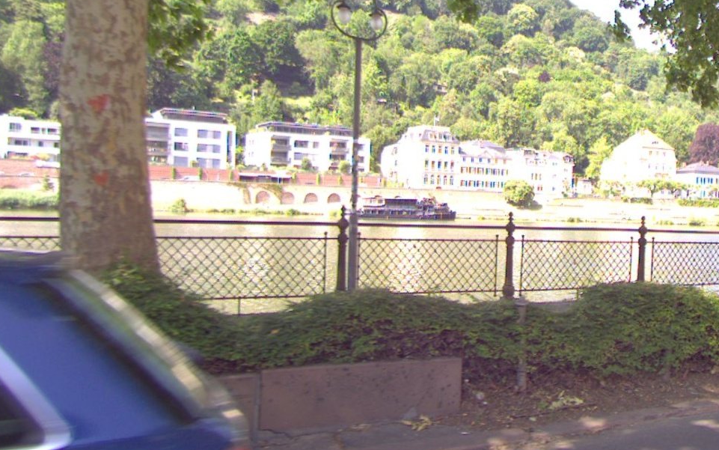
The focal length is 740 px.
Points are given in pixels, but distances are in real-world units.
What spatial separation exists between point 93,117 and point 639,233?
8555 mm

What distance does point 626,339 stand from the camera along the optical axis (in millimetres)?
6153

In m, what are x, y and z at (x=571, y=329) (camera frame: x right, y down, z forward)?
(1.76, 0.83, 5.89)

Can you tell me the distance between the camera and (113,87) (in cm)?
536

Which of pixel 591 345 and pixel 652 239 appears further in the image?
pixel 652 239

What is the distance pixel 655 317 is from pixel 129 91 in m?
4.54

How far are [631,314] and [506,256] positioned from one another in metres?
4.19

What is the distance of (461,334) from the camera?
5618 millimetres

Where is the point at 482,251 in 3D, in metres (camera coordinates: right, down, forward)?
(1.75, 0.35, 10.26)

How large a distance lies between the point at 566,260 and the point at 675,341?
4.52m

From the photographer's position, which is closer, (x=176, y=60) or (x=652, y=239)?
(x=176, y=60)

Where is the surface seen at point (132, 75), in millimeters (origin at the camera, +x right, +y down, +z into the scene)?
(-1546, -1000, 5499)

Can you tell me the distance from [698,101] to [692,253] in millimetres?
2626

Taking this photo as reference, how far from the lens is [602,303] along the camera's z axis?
6.16m

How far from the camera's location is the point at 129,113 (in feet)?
18.1

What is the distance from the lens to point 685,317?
639 cm

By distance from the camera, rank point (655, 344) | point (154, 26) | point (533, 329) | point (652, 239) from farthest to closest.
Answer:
point (652, 239)
point (154, 26)
point (655, 344)
point (533, 329)

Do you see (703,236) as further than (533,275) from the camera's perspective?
Yes

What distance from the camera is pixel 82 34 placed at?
5.28 metres

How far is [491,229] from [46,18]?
6.50 metres

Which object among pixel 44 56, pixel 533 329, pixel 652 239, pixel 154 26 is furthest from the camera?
pixel 652 239

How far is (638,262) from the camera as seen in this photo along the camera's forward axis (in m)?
11.2

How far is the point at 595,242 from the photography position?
36.0 feet
